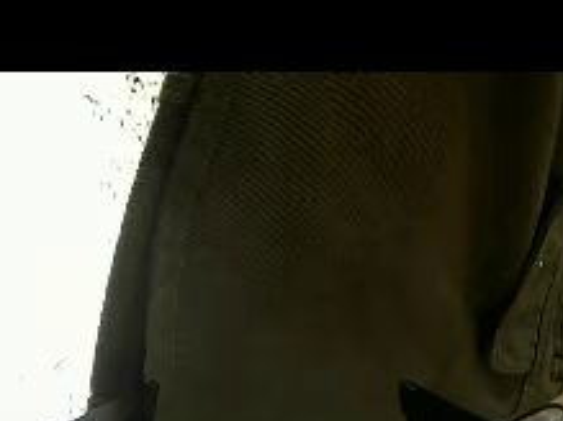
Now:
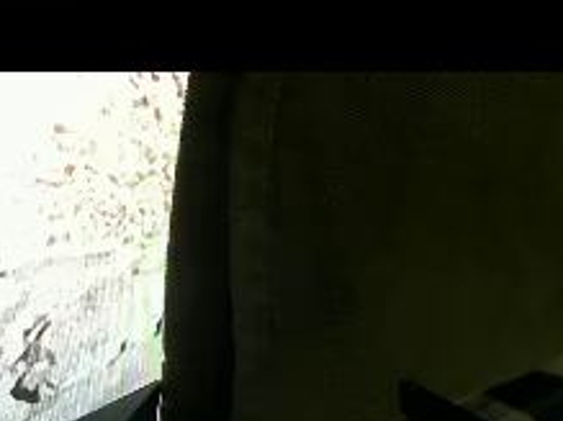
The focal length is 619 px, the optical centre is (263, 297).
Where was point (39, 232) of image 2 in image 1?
out of view
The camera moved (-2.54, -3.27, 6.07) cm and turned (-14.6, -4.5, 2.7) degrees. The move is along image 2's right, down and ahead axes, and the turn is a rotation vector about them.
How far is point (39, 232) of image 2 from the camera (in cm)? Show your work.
Same point in image 1: out of view, so can't triangulate
Estimated depth ≈ 13.1 cm
